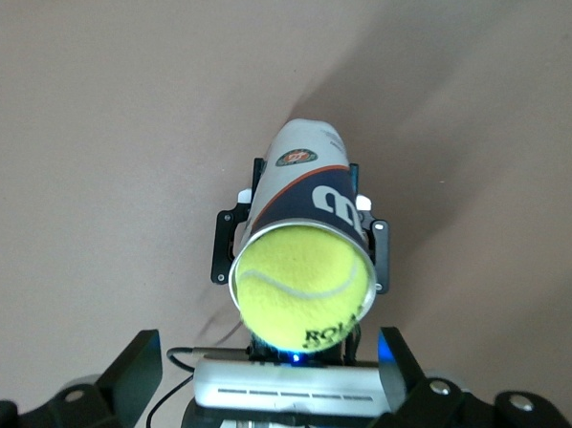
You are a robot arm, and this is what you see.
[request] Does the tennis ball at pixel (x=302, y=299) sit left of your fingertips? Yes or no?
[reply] No.
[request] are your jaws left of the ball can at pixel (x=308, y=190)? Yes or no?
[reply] Yes.
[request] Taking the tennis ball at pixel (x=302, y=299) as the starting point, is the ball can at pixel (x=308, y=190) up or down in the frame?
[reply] Up.
